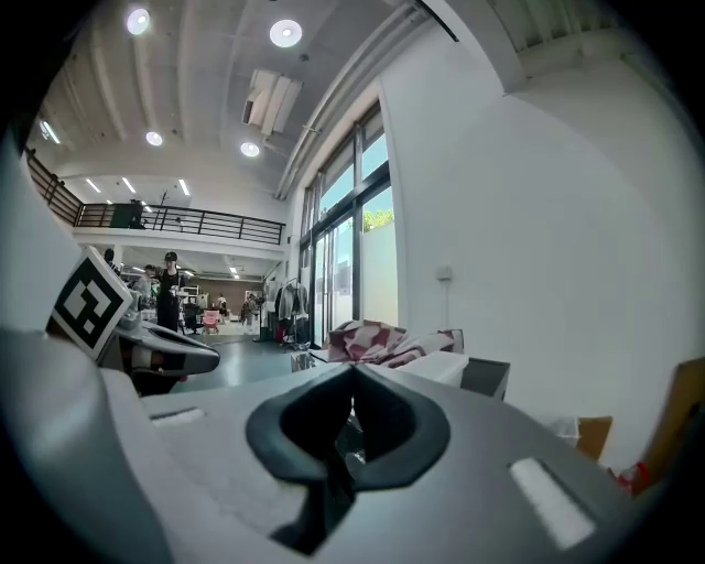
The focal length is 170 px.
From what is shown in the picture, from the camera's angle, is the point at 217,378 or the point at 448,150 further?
the point at 217,378

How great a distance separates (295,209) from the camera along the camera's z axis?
4.807 m

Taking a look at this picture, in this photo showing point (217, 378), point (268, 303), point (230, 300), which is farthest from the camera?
point (230, 300)

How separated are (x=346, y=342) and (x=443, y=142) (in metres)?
1.505

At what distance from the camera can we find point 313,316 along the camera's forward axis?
354.2cm

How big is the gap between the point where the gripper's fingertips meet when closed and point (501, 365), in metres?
0.590

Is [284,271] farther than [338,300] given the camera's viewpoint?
Yes

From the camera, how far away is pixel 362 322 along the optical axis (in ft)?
1.823

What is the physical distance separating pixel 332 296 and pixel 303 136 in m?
3.962

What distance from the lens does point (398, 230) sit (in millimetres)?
1291

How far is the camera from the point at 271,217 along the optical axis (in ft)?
16.932

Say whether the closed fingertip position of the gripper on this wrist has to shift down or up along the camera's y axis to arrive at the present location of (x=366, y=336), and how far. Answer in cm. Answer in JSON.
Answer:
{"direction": "down", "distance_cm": 12.4}

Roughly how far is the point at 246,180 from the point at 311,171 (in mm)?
2388

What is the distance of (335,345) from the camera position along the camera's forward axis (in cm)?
58.9

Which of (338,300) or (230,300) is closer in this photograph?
(338,300)

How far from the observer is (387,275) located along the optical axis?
1.815 m

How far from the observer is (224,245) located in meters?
4.308

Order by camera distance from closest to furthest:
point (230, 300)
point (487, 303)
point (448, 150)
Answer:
point (487, 303)
point (448, 150)
point (230, 300)

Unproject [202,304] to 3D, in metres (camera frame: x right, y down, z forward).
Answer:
(-5.462, 0.744, 4.757)

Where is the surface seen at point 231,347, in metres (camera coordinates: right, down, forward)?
(-2.705, 1.411, 3.083)

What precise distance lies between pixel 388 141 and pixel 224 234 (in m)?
5.273

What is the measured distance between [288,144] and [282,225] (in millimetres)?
2611

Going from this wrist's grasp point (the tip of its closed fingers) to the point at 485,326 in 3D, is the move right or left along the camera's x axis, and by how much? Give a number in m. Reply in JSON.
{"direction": "right", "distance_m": 0.711}

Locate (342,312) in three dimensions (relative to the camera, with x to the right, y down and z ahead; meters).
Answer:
(-0.187, 0.445, 2.575)

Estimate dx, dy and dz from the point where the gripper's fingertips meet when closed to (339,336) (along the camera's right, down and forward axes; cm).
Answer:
(-4.4, 13.8, 48.0)

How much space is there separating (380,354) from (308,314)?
11.113 ft

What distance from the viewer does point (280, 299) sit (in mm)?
3674
